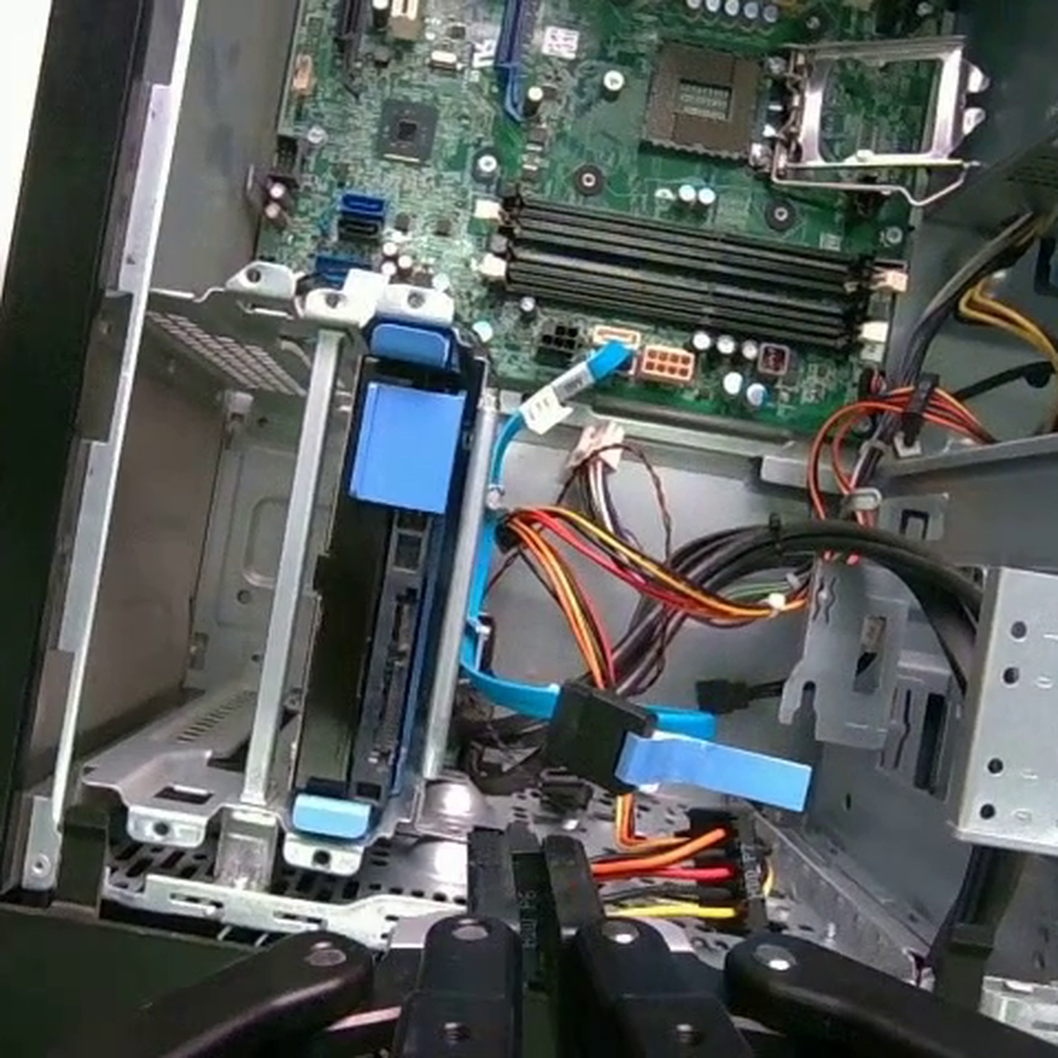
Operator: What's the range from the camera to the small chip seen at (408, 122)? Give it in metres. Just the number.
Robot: 0.331
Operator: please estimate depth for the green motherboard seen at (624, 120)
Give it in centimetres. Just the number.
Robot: 33.5
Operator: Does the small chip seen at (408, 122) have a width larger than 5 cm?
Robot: no
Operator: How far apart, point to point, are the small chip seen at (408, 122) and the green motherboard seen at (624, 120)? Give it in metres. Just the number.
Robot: 0.083
